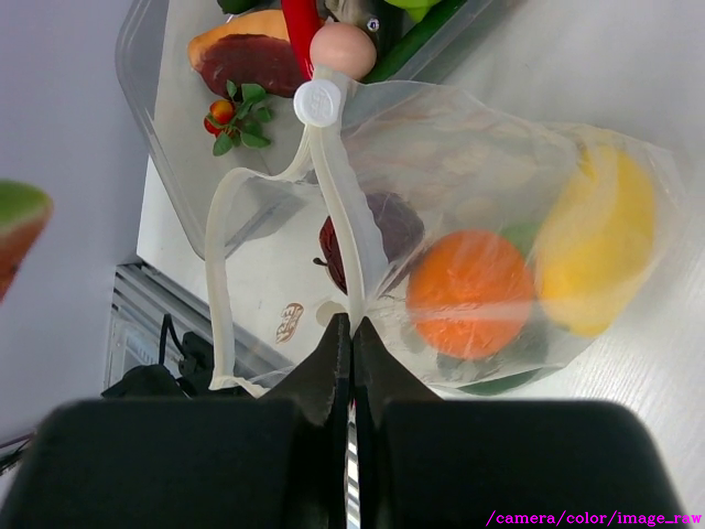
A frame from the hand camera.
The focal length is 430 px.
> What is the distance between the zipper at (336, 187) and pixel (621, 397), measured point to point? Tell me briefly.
approx 294mm
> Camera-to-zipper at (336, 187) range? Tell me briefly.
Maybe 145mm.
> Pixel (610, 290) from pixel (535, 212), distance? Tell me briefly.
It comes to 66mm.
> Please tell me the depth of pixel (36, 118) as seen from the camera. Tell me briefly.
Roughly 551mm.
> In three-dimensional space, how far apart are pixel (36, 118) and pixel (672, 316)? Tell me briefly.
The distance is about 718mm.
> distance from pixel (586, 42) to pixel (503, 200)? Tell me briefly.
The distance is about 133mm.
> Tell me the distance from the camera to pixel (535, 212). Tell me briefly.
283mm from the camera.
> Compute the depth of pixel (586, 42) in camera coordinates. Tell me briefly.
Its depth is about 308mm.
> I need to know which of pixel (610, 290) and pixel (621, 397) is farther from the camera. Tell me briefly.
Pixel (621, 397) sits farther back.
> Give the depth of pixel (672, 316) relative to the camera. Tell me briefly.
295mm from the camera.
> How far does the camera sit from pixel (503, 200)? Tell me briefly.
Approximately 297mm.
